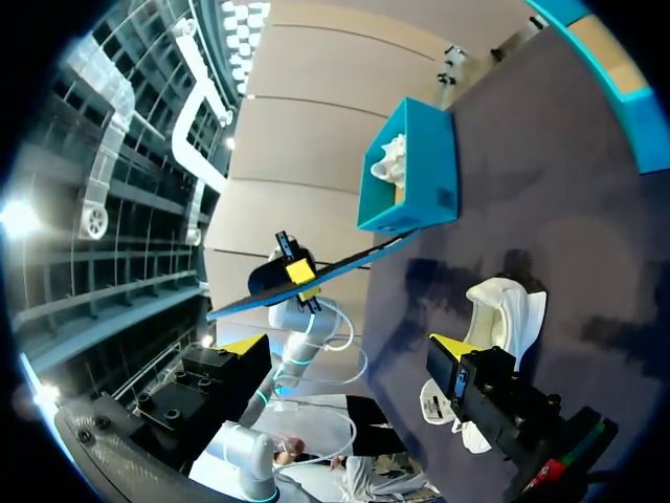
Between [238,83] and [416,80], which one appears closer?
[416,80]

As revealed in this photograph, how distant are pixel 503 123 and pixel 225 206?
1910mm

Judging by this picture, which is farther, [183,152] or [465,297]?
[183,152]

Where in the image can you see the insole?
(350, 264)

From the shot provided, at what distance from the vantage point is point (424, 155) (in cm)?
42.7

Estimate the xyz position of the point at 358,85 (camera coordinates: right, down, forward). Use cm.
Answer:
(8.1, -156.7, 155.7)

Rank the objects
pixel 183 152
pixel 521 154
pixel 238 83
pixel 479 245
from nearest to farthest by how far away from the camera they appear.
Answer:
pixel 521 154 < pixel 479 245 < pixel 183 152 < pixel 238 83

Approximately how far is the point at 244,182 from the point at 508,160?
1.982m

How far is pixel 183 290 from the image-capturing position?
202.54 inches

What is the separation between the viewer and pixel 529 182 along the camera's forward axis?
25.4 cm

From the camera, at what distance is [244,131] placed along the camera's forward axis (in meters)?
1.588

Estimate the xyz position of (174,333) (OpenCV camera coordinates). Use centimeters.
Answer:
(-518.2, 224.2, 470.8)

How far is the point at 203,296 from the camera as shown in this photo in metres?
6.200

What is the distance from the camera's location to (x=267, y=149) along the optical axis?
170.5cm

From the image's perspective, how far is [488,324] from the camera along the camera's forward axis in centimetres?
27.4

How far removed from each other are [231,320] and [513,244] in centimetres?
217.0

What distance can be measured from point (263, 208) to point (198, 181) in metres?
4.929

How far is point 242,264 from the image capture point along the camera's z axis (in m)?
1.592
